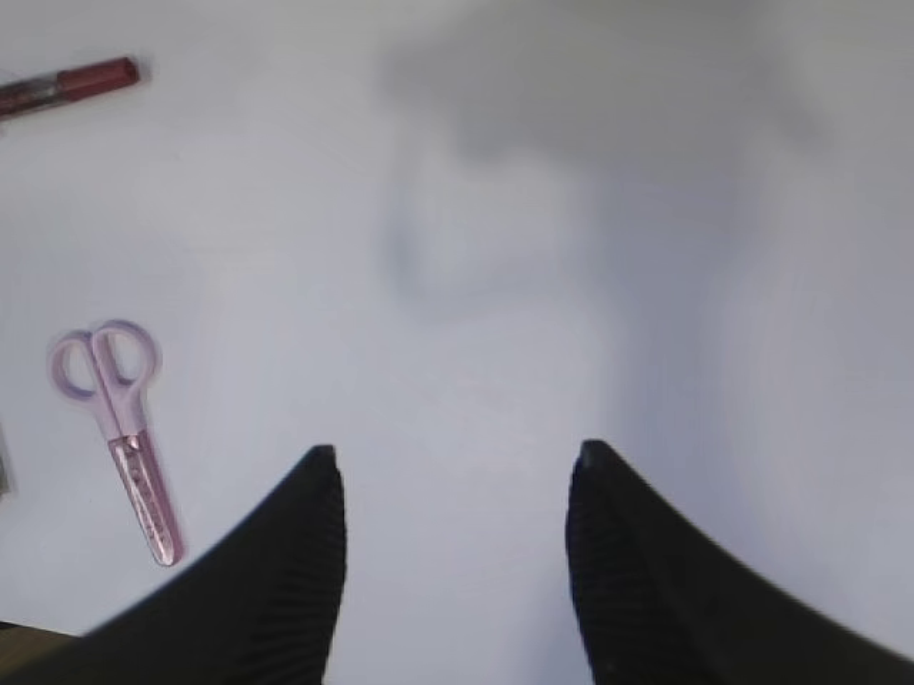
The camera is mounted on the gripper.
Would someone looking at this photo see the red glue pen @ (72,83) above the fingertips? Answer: yes
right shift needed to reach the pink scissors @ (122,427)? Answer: no
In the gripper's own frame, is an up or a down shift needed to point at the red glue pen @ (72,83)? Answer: up
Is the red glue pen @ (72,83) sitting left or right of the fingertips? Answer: left
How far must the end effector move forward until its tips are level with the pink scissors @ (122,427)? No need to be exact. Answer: ~20 cm
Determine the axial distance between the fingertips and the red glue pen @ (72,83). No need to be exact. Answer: ~24 cm
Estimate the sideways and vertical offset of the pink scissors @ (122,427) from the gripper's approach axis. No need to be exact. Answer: left: 16 cm, then down: 12 cm
